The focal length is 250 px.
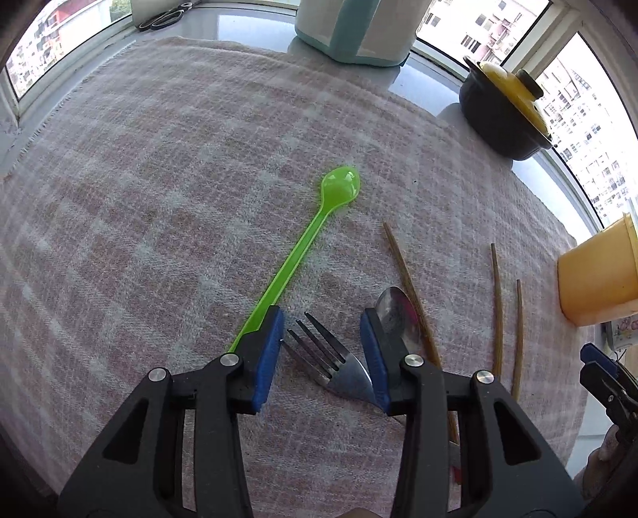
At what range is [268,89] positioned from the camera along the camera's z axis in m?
0.184

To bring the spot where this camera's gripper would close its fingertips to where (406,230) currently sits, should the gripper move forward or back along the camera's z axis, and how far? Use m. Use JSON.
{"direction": "forward", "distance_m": 0.033}

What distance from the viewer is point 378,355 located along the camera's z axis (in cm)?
8.4

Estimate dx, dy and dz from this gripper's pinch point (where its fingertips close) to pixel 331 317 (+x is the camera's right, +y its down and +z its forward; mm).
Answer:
(6, 2, 1)

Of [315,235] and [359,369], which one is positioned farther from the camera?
[315,235]

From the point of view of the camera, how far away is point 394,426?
116 millimetres

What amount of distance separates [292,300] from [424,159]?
0.168m

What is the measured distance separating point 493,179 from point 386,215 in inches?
6.84

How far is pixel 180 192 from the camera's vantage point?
134mm

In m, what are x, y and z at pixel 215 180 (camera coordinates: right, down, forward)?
(-0.067, -0.046, 0.143)

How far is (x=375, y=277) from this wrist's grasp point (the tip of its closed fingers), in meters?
0.042

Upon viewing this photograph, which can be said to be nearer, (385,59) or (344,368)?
(344,368)

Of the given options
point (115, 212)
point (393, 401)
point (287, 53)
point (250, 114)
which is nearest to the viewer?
point (393, 401)

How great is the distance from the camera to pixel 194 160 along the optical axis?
5.68 inches

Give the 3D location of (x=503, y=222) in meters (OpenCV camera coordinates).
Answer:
(0.190, -0.030, 0.201)

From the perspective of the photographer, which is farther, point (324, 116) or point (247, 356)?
point (324, 116)

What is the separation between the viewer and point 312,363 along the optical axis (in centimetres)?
12.0

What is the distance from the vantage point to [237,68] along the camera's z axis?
18.9cm

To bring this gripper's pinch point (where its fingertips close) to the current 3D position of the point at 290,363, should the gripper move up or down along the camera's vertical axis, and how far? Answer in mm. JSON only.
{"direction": "down", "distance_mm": 23}

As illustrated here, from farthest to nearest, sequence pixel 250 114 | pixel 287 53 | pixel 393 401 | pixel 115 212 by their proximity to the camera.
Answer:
pixel 287 53, pixel 250 114, pixel 115 212, pixel 393 401

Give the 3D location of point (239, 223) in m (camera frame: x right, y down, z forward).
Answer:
(-0.047, -0.016, 0.137)

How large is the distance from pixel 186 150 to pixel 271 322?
0.439ft

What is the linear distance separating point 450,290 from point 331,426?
0.393 feet

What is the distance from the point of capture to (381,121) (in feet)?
0.659

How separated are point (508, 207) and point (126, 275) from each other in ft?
1.137

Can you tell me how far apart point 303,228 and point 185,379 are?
0.341 ft

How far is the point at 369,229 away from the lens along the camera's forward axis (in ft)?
0.513
